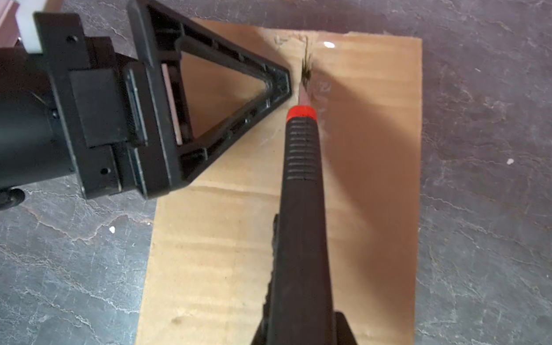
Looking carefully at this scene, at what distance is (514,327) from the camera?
279 mm

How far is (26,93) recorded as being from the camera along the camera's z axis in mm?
123

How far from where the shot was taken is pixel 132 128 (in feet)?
0.39

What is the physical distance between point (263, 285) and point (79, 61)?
0.378 feet

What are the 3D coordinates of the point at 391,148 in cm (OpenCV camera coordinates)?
(5.9, -1.1, 14.7)

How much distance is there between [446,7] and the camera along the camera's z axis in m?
0.32

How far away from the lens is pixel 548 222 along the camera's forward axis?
28.5cm

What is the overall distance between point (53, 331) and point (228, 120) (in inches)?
12.52

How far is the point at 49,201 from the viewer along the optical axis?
333mm

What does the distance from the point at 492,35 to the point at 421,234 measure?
0.22 m

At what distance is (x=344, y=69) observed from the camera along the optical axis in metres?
0.15

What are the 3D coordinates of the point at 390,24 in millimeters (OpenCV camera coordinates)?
(129, -156, 320)

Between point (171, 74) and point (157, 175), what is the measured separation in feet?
0.12

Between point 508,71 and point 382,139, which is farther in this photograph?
point 508,71

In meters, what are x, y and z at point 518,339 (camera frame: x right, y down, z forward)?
(0.237, 0.153, 0.277)

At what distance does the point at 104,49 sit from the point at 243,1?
0.838 feet

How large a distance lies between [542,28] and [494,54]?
0.206 feet

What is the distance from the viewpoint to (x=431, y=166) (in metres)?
0.30

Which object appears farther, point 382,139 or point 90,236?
point 90,236

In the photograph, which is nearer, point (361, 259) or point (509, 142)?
point (361, 259)

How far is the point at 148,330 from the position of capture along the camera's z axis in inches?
5.75
